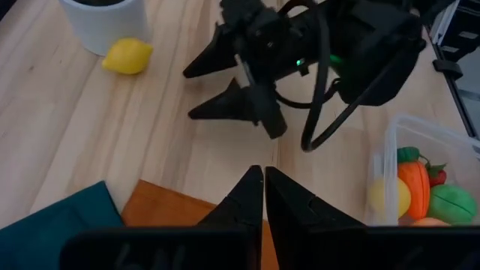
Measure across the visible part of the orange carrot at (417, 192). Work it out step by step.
Physical span ~ 8.7 cm
Endpoints: (406, 147), (424, 217)
Span in the image = sqrt((424 - 406)**2 + (217 - 147)**2) = 72 px
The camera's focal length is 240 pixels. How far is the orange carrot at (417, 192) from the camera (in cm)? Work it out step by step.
Depth = focal length * physical span / span in the image = 240 * 8.7 / 72 = 29.0 cm
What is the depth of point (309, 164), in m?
0.32
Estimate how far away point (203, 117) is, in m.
0.28
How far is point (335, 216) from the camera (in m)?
0.06
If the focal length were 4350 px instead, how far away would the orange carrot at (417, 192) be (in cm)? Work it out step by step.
Depth = focal length * physical span / span in the image = 4350 * 8.7 / 72 = 525.6 cm
